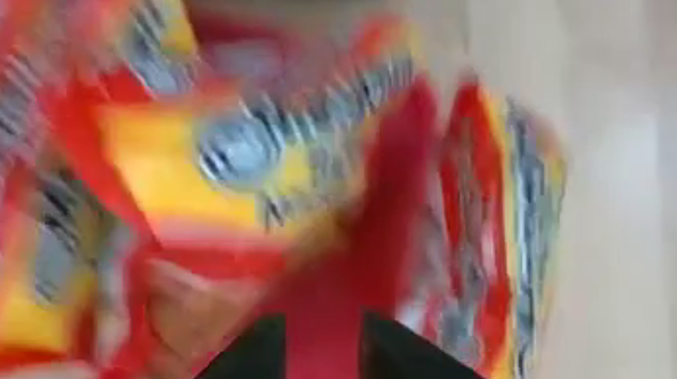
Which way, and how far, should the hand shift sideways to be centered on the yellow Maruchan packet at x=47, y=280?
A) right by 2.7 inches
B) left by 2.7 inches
B
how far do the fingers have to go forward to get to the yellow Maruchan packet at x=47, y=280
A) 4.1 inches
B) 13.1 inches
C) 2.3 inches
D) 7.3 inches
C
